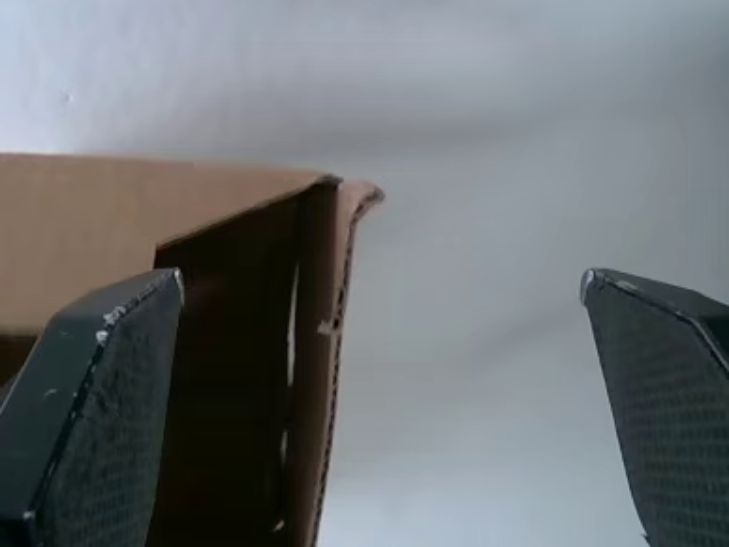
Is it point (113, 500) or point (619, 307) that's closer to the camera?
point (113, 500)
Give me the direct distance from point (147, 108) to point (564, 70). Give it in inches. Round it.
5
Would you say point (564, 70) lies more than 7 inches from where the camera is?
Yes.
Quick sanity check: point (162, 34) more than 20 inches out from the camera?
No.
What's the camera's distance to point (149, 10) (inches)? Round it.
7
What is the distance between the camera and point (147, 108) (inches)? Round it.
7
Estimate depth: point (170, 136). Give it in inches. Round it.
7
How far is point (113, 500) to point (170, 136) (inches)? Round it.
5
